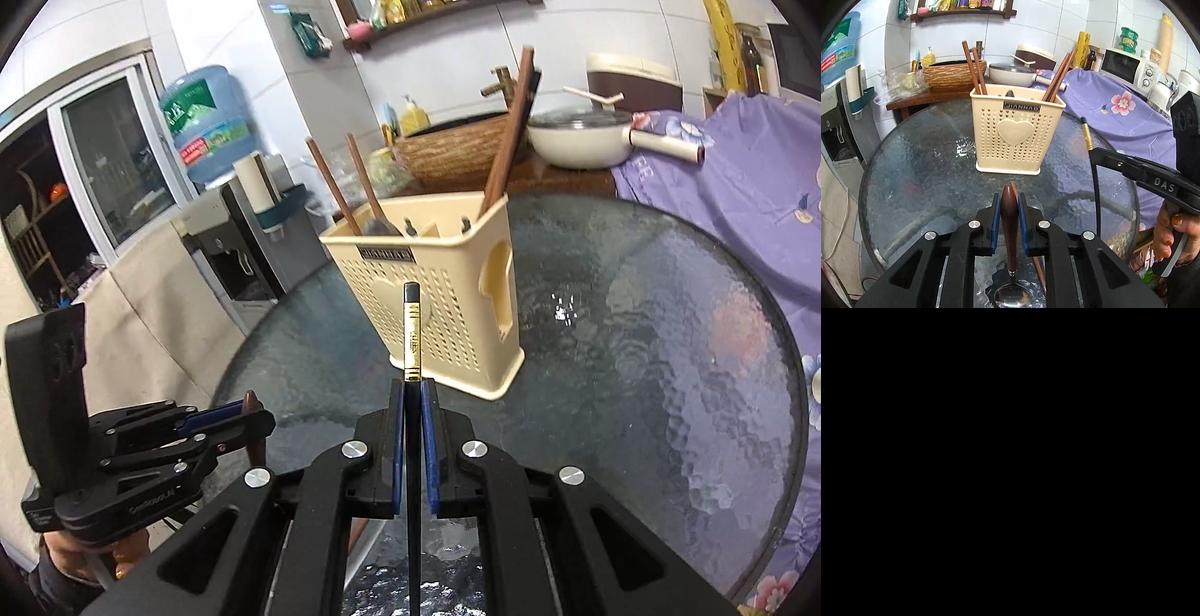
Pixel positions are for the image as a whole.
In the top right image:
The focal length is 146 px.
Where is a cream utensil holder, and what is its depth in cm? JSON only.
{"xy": [1017, 129], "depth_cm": 22.3}
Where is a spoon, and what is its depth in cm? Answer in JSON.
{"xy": [1009, 227], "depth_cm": 11.7}
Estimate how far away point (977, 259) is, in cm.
16.7
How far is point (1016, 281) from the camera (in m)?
0.147
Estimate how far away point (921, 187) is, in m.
0.242
